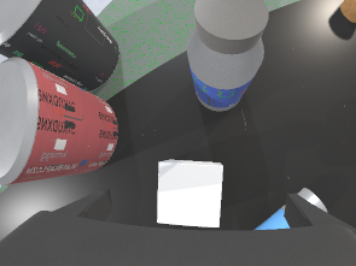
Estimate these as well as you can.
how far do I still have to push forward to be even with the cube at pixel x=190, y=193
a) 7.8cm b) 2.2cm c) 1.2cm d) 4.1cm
b)
